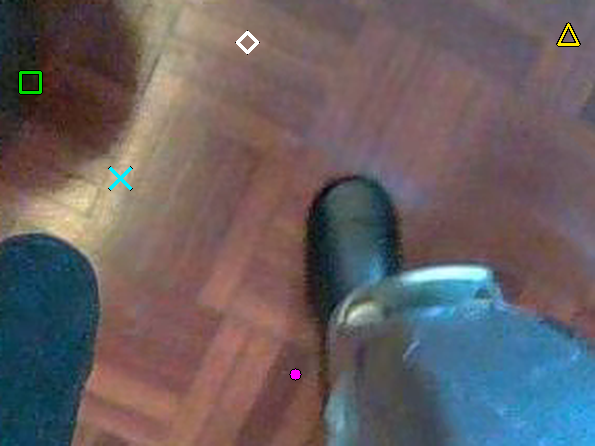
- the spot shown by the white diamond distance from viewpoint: 0.619 metres
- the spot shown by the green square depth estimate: 0.593 metres
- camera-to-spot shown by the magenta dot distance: 0.651 metres
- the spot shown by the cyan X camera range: 0.632 metres
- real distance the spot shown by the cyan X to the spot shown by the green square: 0.094 metres
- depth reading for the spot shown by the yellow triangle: 0.620 metres
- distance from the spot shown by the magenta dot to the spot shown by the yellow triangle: 0.329 metres
